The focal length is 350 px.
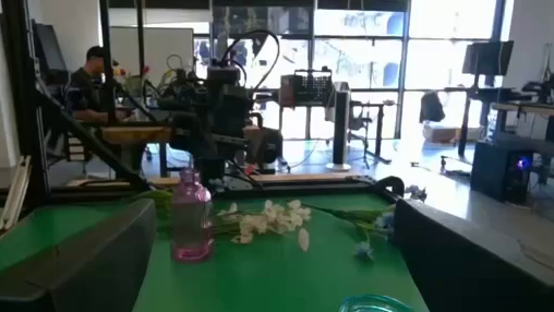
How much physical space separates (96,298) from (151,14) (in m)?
5.127

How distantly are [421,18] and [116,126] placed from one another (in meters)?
4.614

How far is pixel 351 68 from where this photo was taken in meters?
5.046

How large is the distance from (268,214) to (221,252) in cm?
10.0

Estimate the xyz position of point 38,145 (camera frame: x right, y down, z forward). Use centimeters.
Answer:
(-47.3, -2.1, 66.2)

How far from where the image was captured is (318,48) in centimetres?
493.3

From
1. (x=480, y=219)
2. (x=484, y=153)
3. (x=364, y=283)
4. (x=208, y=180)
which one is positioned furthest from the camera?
(x=484, y=153)

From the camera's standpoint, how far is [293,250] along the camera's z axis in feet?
1.789

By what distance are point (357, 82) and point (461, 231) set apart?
5.234m

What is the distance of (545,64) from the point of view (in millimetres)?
4411

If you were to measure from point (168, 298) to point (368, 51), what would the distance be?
5085mm

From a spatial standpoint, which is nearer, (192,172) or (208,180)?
(192,172)

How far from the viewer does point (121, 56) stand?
4225 millimetres

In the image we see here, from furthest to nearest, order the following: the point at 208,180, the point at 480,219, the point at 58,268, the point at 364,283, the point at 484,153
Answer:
the point at 484,153
the point at 480,219
the point at 208,180
the point at 364,283
the point at 58,268

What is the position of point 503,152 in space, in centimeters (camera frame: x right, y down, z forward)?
(195.6, -3.3, 319.9)

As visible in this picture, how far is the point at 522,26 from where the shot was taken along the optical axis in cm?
472.9

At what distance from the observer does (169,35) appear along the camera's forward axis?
4261 millimetres

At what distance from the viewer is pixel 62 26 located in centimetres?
420.0

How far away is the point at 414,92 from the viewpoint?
5.217 metres

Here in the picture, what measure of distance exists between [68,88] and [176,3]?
323.2 cm

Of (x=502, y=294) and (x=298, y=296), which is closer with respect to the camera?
(x=502, y=294)

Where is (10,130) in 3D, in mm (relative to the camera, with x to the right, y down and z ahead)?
(-2993, -288, 3715)

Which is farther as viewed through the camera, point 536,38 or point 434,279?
point 536,38
